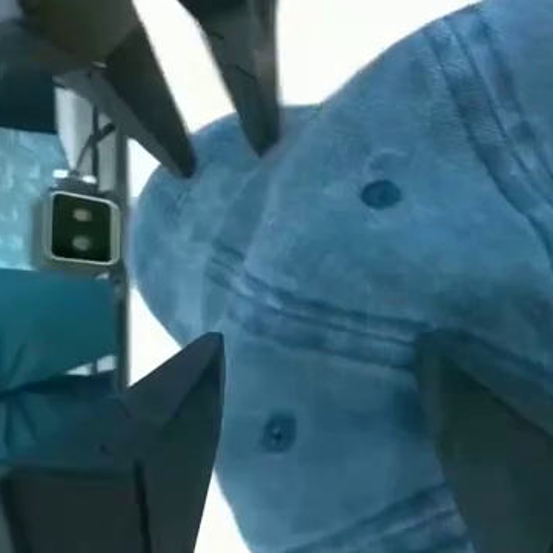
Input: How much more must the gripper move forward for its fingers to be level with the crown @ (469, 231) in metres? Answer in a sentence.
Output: In the gripper's forward direction, the gap from the tips to the crown @ (469, 231) measures 0.014 metres.
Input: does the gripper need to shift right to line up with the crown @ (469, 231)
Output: yes
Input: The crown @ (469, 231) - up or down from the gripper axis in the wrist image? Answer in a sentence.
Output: To point straight at the crown @ (469, 231), the robot's hand shifts in its camera picture up.
